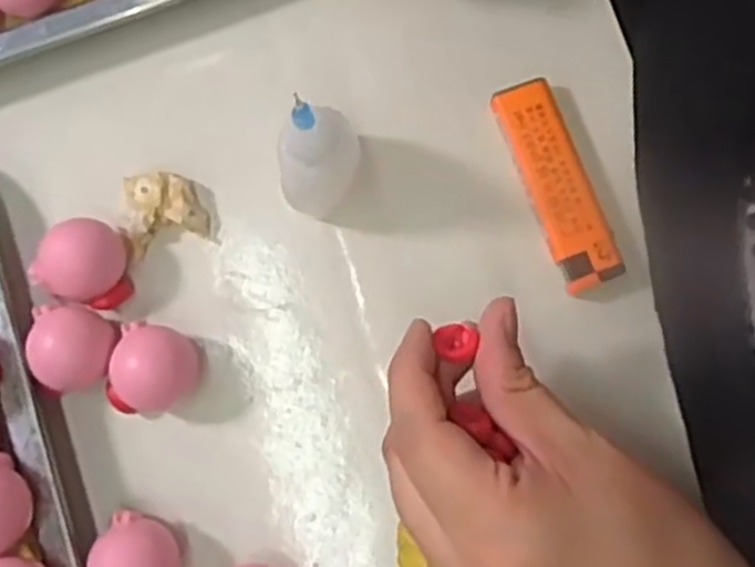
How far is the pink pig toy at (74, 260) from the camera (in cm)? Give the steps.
Edges: (31, 262), (129, 262)
True size ≈ 3.6 cm
Size in the image = 129 - 31 = 98 px
Focal length ≈ 860 px
Depth = focal length * true size / size in the image = 860 * 3.6 / 98 = 31.6 cm
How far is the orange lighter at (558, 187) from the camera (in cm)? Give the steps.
Edges: (515, 85), (596, 287)
True size ≈ 8.2 cm
Size in the image = sqrt((596 - 515)^2 + (287 - 85)^2) = 218 px
Depth = focal length * true size / size in the image = 860 * 8.2 / 218 = 32.3 cm
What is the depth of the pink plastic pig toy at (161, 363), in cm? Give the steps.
Edges: (107, 369), (203, 369)
True size ≈ 3.4 cm
Size in the image = 203 - 107 = 96 px
Depth = focal length * true size / size in the image = 860 * 3.4 / 96 = 30.5 cm
